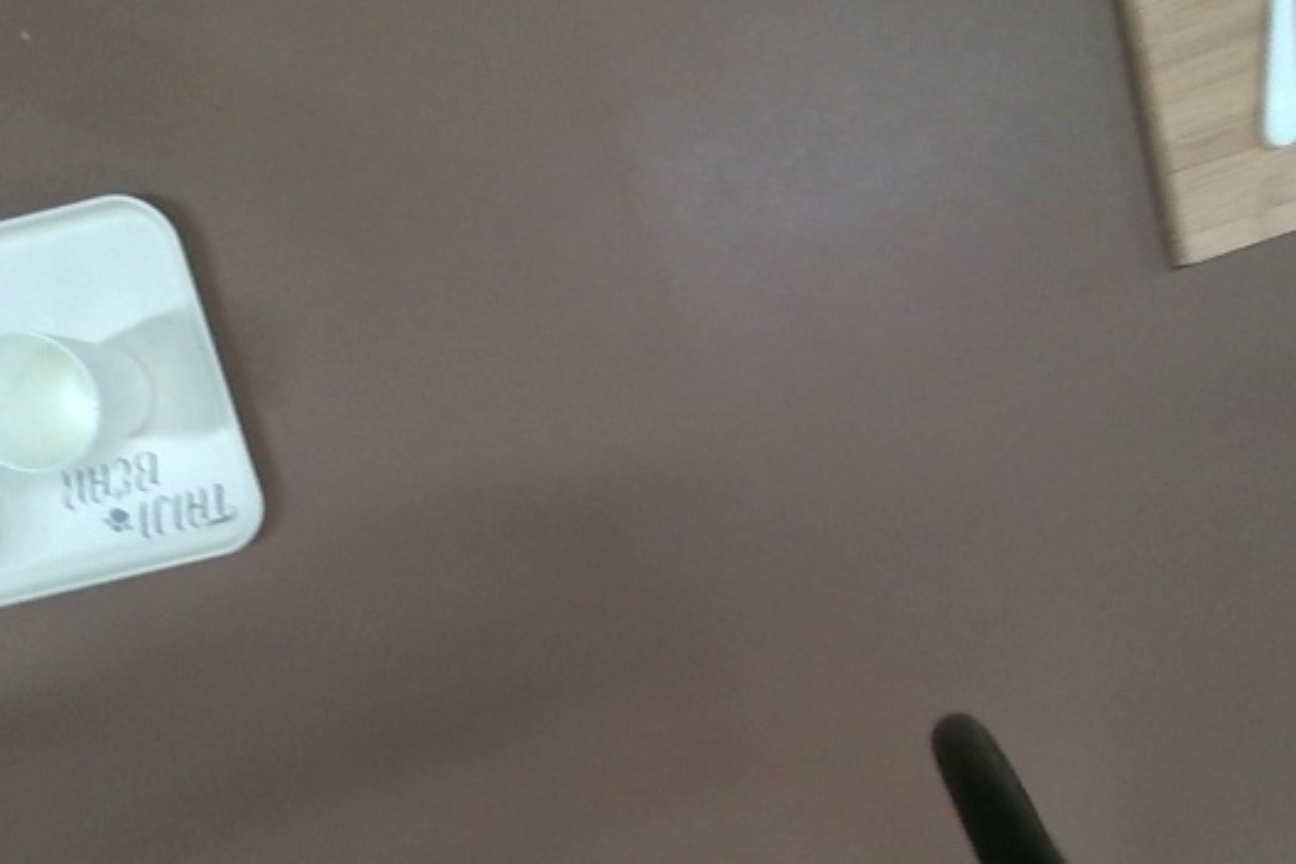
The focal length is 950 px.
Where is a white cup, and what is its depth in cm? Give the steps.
Pixel: (50, 401)
Endpoints: (52, 337), (52, 470)
Span in the image = 470 - 337 = 133 px
Actual span ≈ 7.7 cm
Depth = focal length × actual span / span in the image = 950 × 7.7 / 133 = 55.0 cm
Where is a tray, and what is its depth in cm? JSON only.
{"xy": [94, 271], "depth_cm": 56.3}
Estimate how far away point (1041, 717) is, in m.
0.64
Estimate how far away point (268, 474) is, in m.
0.60
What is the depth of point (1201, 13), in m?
0.54
